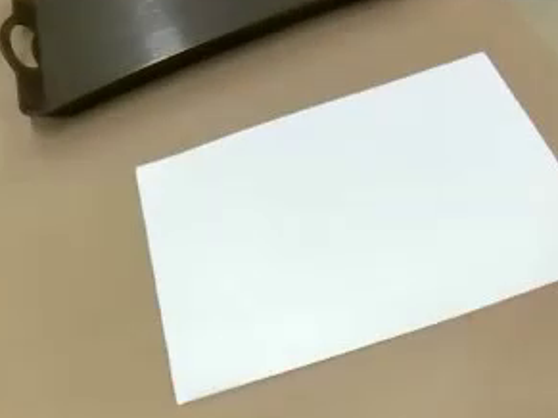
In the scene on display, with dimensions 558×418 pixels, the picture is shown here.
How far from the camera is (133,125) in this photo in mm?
588

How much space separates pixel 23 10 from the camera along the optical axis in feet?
2.399

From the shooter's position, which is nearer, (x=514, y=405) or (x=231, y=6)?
(x=514, y=405)

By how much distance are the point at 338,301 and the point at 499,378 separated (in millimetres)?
114

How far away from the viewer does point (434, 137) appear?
0.507 meters

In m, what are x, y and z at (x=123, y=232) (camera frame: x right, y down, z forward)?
(-0.117, 0.017, 0.517)

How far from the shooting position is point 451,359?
0.401 metres

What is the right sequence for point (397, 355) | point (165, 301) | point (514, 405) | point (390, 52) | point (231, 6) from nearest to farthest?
1. point (514, 405)
2. point (397, 355)
3. point (165, 301)
4. point (390, 52)
5. point (231, 6)

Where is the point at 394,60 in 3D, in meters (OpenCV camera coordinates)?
(0.096, -0.125, 0.568)

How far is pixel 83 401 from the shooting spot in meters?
0.436

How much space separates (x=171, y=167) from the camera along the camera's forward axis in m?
0.547

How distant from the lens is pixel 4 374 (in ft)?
1.519

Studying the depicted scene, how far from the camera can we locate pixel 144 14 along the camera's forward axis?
681 mm

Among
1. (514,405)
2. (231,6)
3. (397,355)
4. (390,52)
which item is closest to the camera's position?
(514,405)

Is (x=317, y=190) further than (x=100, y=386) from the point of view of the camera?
Yes

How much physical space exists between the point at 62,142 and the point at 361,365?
34.4 centimetres

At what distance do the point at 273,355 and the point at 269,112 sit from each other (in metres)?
0.216

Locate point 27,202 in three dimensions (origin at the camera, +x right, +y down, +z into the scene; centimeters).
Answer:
(-21.2, -0.9, 56.4)

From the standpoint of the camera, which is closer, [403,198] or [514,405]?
[514,405]

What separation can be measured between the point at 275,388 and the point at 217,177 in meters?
0.182

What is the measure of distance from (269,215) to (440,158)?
0.428 ft

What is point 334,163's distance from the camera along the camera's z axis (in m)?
0.511

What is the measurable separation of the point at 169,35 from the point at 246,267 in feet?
0.931
